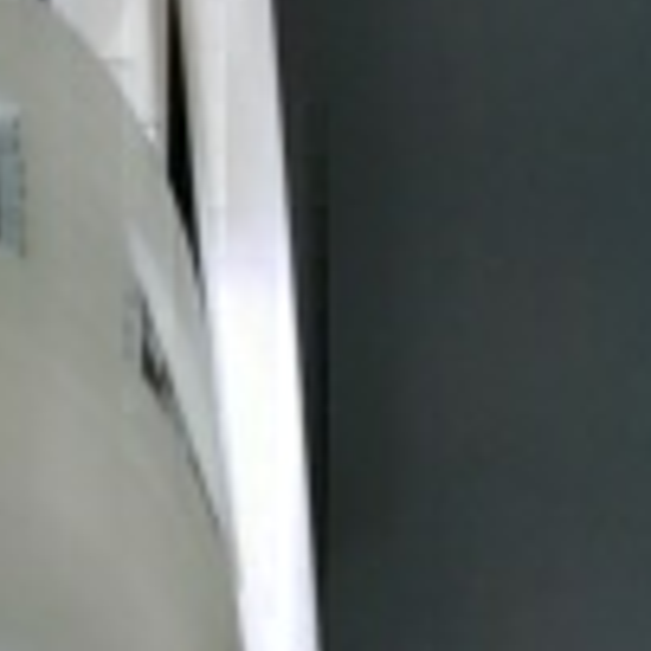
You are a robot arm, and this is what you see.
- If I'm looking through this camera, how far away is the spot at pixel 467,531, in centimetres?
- 33.6 centimetres
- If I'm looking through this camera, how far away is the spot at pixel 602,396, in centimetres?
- 34.3 centimetres
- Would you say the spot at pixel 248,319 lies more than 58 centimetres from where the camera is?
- no
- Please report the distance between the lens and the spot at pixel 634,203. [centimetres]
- 33.6 centimetres
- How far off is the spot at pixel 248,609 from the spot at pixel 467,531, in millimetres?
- 83 millimetres
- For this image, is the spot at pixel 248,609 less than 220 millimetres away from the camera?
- no
